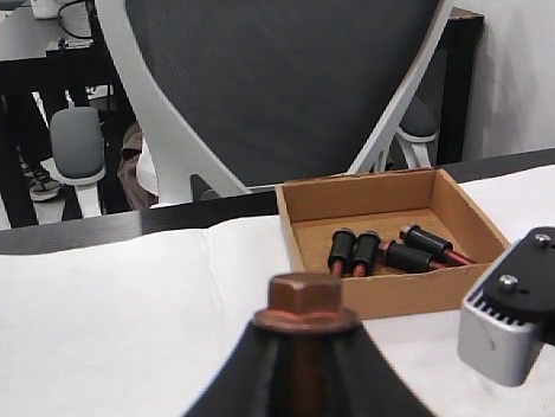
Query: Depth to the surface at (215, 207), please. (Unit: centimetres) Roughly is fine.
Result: Approximately 57cm.
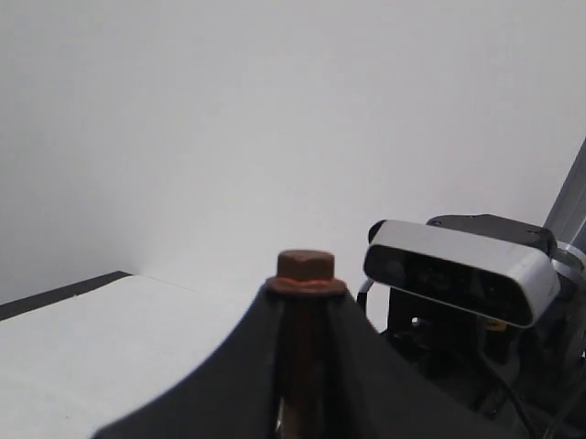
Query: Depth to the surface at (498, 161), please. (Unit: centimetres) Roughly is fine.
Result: Approximately 62cm.
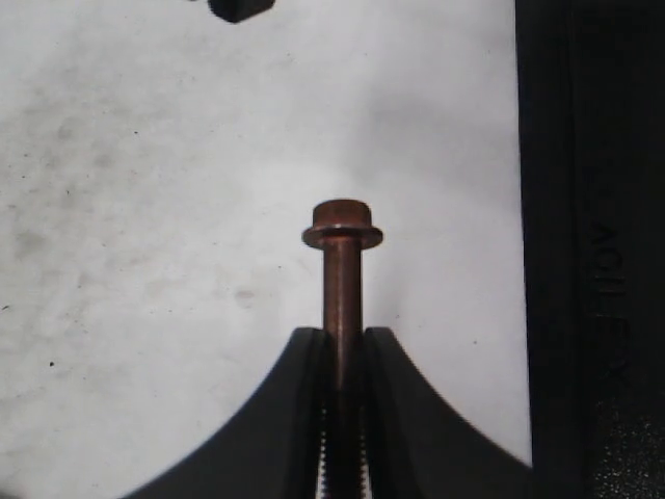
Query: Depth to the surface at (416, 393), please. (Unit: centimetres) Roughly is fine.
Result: Approximately 9cm.
